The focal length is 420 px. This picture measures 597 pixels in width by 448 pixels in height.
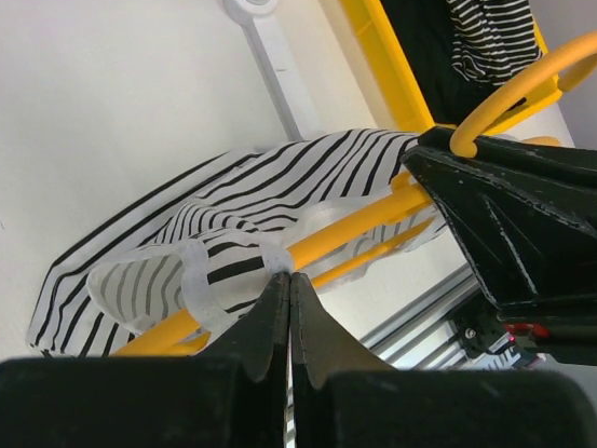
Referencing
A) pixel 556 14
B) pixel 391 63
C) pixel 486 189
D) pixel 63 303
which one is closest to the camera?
pixel 486 189

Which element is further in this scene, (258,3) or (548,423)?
(258,3)

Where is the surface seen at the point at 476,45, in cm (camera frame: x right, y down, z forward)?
(22.5, -22.5, 53.5)

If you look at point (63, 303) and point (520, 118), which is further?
point (520, 118)

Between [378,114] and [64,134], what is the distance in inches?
14.17

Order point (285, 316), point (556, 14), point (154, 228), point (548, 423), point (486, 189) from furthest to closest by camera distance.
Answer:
point (556, 14) → point (154, 228) → point (486, 189) → point (285, 316) → point (548, 423)

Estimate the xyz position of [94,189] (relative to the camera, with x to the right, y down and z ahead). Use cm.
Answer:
(-19.7, -3.3, 40.1)

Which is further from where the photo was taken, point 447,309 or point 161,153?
point 447,309

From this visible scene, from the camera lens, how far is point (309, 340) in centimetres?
8.5

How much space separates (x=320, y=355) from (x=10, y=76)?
43.8cm

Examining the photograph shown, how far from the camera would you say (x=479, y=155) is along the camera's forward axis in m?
0.181

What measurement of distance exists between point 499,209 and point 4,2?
460mm

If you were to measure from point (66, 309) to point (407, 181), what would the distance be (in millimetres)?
308

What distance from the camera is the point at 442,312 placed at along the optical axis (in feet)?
1.799

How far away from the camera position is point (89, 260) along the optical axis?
39.0cm

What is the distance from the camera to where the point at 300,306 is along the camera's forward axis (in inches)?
4.23

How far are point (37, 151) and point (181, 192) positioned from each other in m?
0.137

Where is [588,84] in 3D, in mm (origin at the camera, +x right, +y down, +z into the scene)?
(449, -215, 659)

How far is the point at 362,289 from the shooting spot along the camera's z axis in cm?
50.8

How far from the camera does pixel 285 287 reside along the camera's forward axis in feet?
0.409

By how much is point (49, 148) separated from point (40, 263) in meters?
0.108

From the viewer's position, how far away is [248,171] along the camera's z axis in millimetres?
433

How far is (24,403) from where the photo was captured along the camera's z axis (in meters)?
0.032
